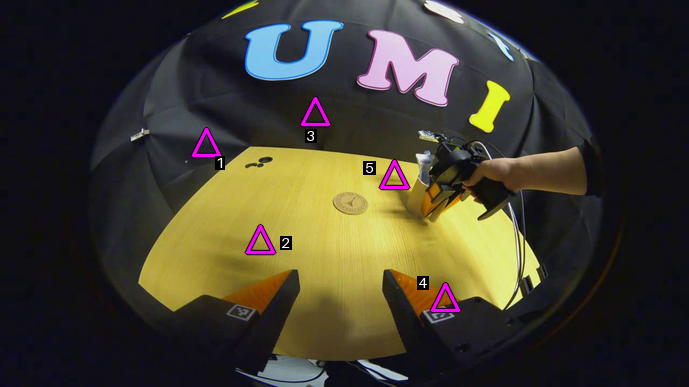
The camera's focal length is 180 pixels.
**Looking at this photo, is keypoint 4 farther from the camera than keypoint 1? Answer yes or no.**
no

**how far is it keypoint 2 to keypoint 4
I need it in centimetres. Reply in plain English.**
The Euclidean distance from keypoint 2 to keypoint 4 measures 32.5 centimeters.

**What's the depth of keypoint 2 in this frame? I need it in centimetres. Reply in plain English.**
Measured from the camera, keypoint 2 is 30.7 centimeters away.

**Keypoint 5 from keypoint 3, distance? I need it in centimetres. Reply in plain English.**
The vector from keypoint 5 to keypoint 3 has a length of 39.7 centimeters.

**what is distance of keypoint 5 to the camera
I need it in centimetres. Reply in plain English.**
The distance between the camera and keypoint 5 comes out to 62.0 centimeters.

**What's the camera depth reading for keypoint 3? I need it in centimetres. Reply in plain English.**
From the lens, keypoint 3 is about 53.7 centimeters away.

